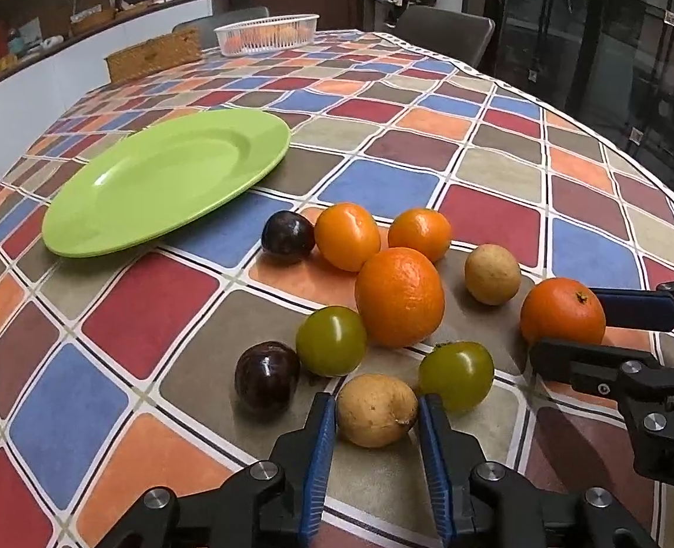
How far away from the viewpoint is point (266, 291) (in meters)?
0.179

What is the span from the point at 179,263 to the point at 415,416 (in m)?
0.156

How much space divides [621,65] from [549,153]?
1175 millimetres

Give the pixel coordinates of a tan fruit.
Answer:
[375,409]

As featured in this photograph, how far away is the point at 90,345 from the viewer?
0.523 feet

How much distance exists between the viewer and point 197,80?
56.1cm

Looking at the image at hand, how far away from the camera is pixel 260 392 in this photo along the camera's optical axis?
12.0 cm

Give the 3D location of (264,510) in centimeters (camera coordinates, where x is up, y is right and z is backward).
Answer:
(-5.1, -1.7, -6.6)

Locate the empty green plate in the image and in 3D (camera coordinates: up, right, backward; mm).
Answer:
[168, 176], at (83, -141, -272)

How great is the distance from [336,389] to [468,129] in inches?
11.78

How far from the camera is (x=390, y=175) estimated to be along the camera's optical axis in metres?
0.255

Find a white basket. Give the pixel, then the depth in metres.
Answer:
(267, 33), 0.708 metres

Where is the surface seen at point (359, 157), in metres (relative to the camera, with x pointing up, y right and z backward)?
(0.093, 0.016, -0.277)

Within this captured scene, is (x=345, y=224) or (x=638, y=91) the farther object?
(x=638, y=91)

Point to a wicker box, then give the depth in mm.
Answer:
(154, 57), 722 mm

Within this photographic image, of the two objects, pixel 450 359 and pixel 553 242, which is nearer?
pixel 450 359

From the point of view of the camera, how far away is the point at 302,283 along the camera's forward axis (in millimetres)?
181

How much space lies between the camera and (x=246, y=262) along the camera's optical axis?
19.5 centimetres

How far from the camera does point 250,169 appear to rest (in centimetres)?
24.0

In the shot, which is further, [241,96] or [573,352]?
[241,96]

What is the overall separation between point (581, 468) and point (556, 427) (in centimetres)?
2.1
